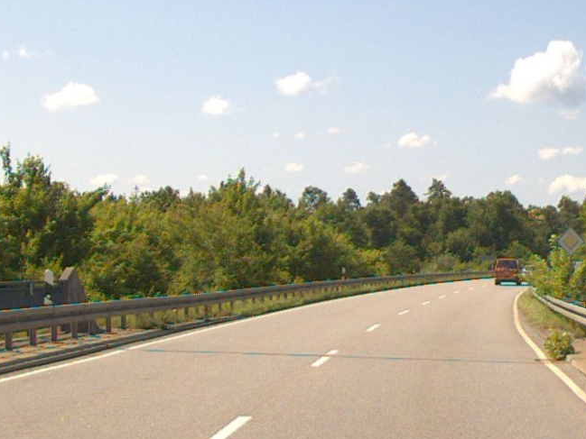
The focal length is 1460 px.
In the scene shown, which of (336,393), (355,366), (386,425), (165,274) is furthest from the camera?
(165,274)

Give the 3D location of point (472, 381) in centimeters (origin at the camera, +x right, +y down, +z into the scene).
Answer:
(246, 212, 1979)

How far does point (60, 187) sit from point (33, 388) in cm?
2631

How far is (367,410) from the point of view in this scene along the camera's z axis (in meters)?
15.6

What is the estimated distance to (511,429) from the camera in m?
13.8

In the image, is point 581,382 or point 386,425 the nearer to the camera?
point 386,425

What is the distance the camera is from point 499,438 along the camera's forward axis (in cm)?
1307

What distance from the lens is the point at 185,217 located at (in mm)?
74513

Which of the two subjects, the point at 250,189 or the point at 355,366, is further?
the point at 250,189

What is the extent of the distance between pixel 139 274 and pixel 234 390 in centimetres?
3353

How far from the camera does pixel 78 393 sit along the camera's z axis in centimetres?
1764

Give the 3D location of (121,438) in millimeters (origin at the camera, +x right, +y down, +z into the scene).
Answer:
(-1511, 1855, 13084)

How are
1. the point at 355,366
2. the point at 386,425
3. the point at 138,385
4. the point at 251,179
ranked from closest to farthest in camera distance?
the point at 386,425, the point at 138,385, the point at 355,366, the point at 251,179

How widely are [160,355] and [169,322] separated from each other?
975 centimetres

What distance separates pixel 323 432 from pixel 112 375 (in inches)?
295

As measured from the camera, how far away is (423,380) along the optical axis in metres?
19.9

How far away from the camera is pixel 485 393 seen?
1794cm

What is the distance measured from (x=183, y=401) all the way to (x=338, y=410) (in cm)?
197

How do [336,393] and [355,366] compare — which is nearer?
[336,393]

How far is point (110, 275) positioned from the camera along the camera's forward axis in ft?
169

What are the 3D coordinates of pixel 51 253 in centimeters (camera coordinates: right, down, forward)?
(-704, 97, 4368)

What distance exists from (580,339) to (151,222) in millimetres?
42501

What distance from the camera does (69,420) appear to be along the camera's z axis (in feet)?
47.5
